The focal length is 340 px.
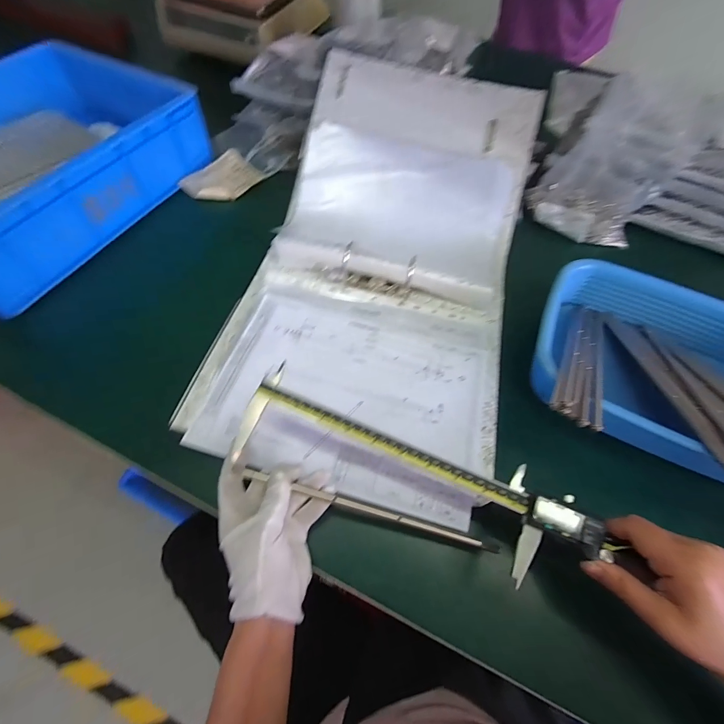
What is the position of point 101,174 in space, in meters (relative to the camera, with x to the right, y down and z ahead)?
(-0.352, -0.254, 0.458)

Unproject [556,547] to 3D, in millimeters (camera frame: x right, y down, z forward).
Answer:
(189, 180, 329)

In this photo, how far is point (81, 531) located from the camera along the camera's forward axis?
0.88 meters

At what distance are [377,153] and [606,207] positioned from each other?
1.222ft

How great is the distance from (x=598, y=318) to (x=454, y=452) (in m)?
0.28

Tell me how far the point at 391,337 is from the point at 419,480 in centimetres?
17.4

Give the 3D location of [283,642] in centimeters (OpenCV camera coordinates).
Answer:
(-5.9, 21.2, 25.6)

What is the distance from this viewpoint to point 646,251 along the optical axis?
22.98 inches

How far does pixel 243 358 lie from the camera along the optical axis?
1.322ft

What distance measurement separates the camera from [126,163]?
47.8cm

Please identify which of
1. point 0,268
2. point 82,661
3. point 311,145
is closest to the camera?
point 0,268

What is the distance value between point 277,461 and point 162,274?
0.45 m

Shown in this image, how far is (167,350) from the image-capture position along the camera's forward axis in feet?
2.06

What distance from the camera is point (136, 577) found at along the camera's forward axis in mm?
880

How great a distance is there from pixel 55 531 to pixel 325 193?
3.490 feet

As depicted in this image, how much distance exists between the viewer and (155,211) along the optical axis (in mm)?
546

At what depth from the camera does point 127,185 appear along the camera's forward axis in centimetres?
49.2

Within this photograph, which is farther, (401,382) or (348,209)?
(348,209)

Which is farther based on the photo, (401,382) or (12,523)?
(12,523)

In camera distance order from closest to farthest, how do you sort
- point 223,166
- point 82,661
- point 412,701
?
point 412,701 → point 223,166 → point 82,661

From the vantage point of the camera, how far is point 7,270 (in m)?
0.41

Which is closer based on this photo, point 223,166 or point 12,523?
point 223,166

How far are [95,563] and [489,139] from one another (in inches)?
50.20
